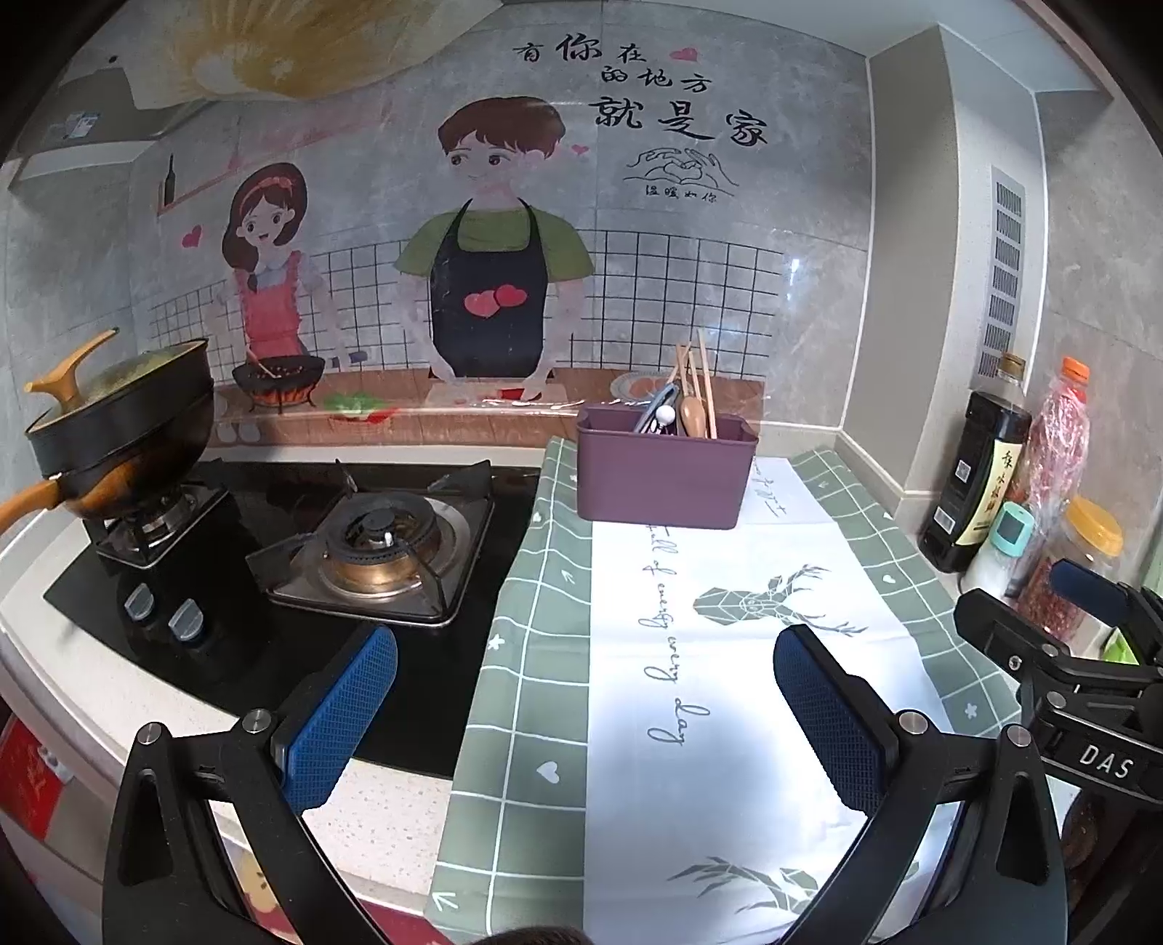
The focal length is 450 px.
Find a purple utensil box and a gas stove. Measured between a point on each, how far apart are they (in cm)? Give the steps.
Purple utensil box: pixel (632, 477), depth ≈ 45.7 cm
Gas stove: pixel (232, 589), depth ≈ 34.7 cm
Offset across the image ≈ 42.5 cm
Depth offset = 45.7 − 34.7 = 11.0 cm
Distance = √(offset across the image² + depth offset²) = √(42.5² + 11.0²) = 43.9 cm
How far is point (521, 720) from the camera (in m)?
0.264
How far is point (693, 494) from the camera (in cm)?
46.1
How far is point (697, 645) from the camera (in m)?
0.330
